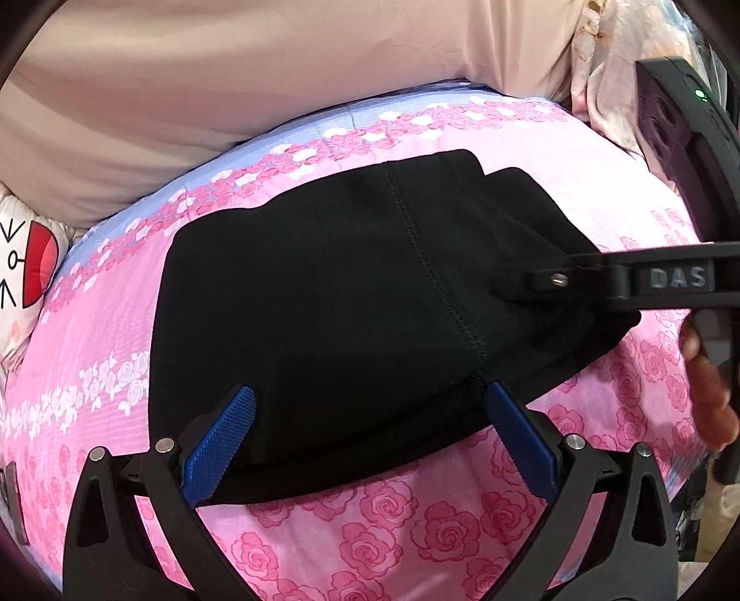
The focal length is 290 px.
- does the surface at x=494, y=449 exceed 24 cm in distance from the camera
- no
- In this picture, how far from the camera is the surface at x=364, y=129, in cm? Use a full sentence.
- The surface at x=364, y=129 has a depth from the camera of 39.4 cm.
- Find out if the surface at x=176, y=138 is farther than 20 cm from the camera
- yes
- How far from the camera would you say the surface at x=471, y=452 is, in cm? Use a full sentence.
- In this image, the depth of the surface at x=471, y=452 is roughly 12.7 cm.
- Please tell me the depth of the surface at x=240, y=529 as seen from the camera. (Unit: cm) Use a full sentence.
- The range from the camera to the surface at x=240, y=529 is 11.6 cm.
